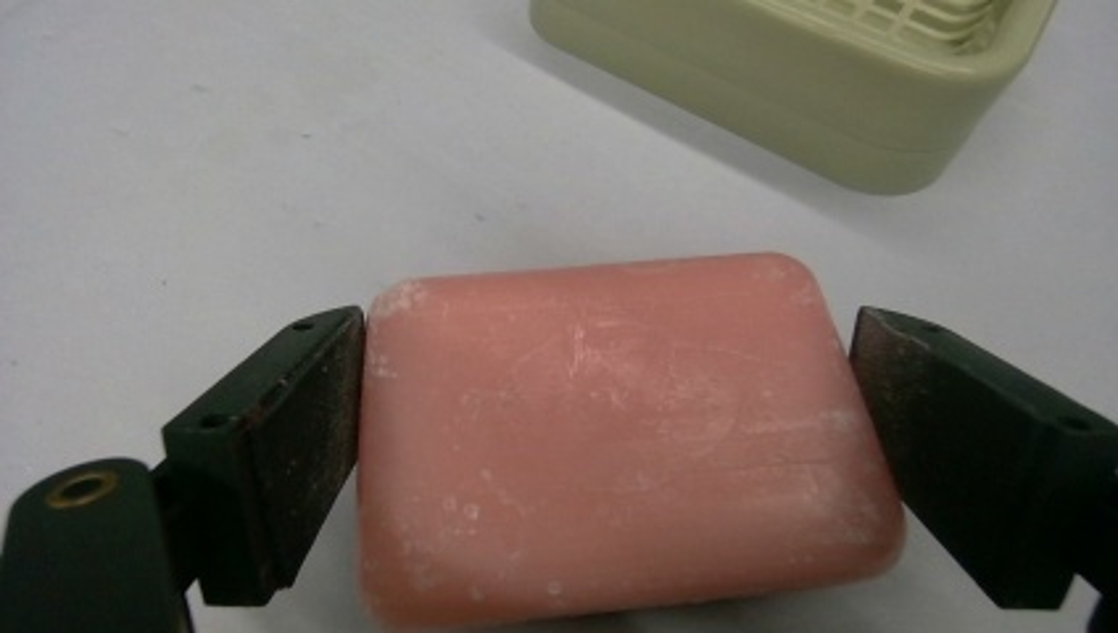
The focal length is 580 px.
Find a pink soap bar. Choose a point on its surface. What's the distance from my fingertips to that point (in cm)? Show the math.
Where the fingertips would meet: at (603, 349), depth ≈ 11.2 cm
Pink soap bar: at (623, 460), depth ≈ 7.1 cm
Forward = object depth − fingertip depth = 7.1 − 11.2 = -4.1 cm
Right of the fingertips ≈ -0.1 cm
Down from the fingertips ≈ 1.1 cm
Distance = √(forward² + right² + down²) = √((-4.1)² + (-0.1)² + 1.1²) = 4.2 cm
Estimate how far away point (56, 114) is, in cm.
14.9
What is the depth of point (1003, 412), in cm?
6.5
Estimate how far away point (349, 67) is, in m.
0.160
